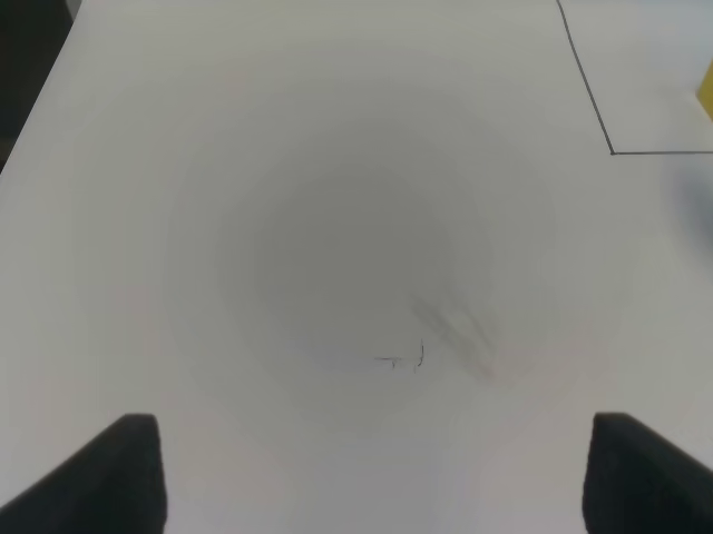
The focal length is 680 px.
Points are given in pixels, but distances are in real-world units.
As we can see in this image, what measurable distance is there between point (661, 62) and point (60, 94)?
19.83 inches

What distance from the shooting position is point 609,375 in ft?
1.303

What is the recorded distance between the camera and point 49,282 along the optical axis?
0.445 meters

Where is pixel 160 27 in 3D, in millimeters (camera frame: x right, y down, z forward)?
(-176, -215, 621)

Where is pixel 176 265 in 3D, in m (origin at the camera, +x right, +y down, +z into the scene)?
(-0.119, 0.001, 0.452)

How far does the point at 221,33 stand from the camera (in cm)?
61.3

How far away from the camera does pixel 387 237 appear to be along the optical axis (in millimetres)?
464

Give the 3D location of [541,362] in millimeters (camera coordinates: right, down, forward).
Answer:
(111, 59, 403)

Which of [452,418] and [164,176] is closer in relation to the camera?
[452,418]

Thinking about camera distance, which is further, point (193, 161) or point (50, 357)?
point (193, 161)

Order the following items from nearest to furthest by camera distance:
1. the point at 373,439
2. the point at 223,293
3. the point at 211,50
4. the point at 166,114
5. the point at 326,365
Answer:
the point at 373,439 < the point at 326,365 < the point at 223,293 < the point at 166,114 < the point at 211,50

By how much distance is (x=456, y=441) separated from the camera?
0.374 m

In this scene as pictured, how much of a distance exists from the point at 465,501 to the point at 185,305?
8.14 inches

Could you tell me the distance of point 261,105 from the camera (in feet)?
1.812

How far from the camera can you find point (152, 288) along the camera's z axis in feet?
1.445

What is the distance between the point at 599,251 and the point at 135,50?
0.425m

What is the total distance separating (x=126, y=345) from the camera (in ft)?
1.360

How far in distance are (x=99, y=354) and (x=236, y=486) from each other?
0.401 ft

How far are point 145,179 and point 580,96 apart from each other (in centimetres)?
34.9

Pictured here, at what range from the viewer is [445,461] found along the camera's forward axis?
36.7 centimetres

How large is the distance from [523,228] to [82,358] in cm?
29.6

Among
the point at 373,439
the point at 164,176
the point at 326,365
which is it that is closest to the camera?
the point at 373,439

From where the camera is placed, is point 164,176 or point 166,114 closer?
point 164,176
